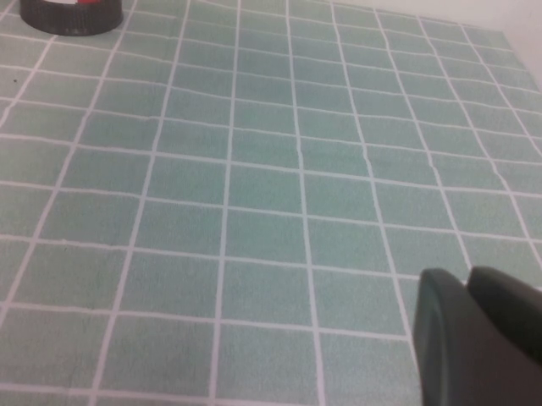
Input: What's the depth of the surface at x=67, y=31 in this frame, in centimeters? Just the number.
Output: 39.6
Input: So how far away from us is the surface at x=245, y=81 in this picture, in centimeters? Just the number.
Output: 39.4
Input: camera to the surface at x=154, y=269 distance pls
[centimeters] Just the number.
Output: 24.9
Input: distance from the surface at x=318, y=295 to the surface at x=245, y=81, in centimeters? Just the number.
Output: 20.3
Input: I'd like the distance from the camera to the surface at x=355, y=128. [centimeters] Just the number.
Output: 37.4
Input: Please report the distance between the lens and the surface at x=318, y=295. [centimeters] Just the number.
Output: 25.5
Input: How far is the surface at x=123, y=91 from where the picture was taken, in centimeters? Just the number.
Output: 35.4
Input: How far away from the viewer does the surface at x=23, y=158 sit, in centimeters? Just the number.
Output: 28.7
